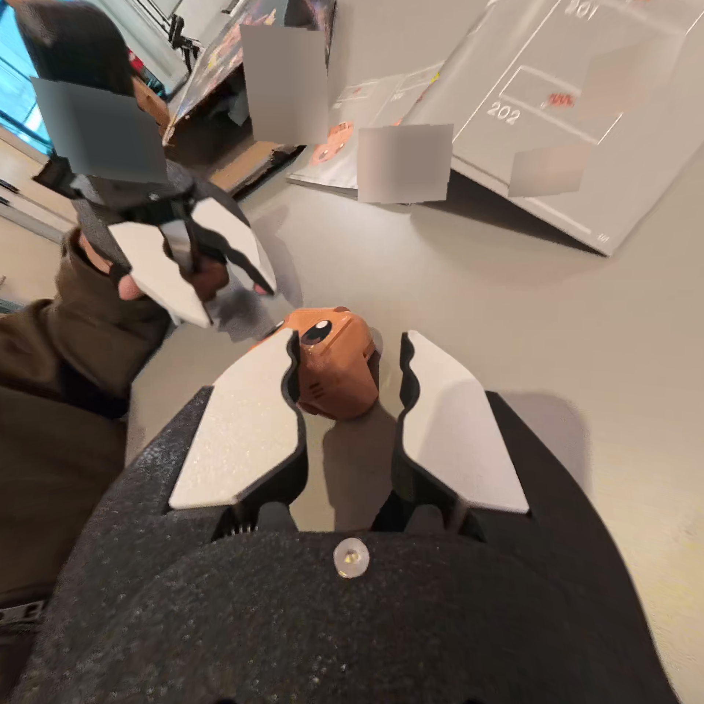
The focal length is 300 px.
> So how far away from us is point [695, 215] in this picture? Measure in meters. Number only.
0.125
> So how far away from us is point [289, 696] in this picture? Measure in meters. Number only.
0.037
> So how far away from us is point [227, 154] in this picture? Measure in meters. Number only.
0.487
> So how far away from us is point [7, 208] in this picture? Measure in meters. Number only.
2.162
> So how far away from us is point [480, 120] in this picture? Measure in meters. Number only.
0.153
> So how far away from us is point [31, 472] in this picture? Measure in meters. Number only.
0.275
